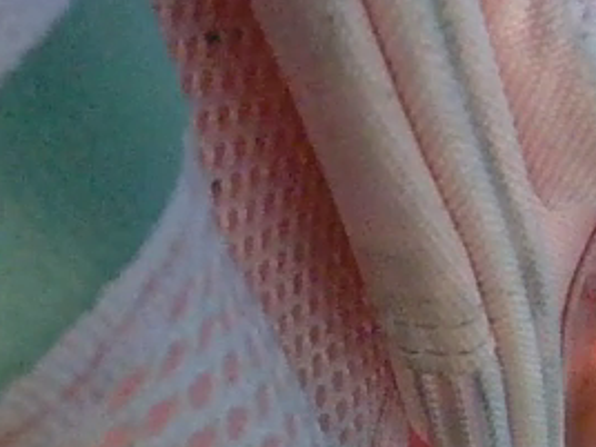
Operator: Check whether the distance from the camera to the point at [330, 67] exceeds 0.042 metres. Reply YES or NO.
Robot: YES
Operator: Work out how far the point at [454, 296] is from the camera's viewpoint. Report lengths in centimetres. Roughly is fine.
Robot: 10 centimetres
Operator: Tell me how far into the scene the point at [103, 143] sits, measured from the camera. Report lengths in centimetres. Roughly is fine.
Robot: 5 centimetres
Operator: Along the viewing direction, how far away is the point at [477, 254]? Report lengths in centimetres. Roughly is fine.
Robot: 10 centimetres
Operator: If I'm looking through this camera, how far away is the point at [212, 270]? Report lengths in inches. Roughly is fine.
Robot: 2 inches
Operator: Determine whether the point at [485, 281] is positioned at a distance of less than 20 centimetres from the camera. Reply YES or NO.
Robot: YES
